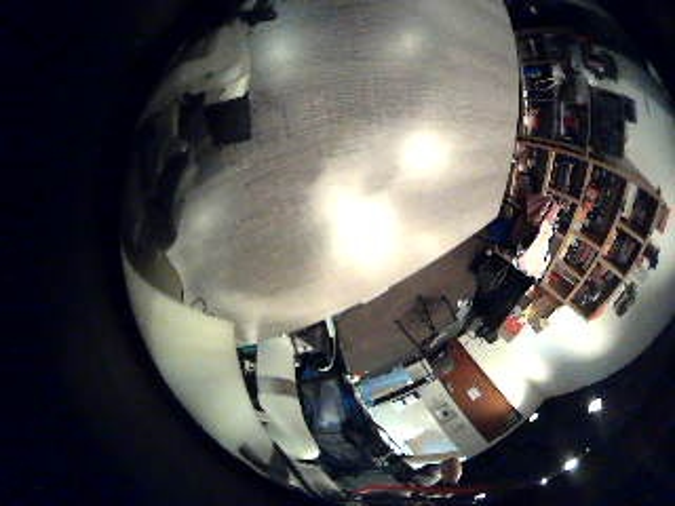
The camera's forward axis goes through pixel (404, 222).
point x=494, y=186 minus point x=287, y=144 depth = 13 cm
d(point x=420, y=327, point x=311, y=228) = 262 cm
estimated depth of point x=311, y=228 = 14 cm
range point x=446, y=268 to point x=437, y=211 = 167 cm
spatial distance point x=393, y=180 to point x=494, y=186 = 18 cm
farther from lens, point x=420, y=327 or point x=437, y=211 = Point x=420, y=327
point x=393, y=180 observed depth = 15 cm
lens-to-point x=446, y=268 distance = 172 cm
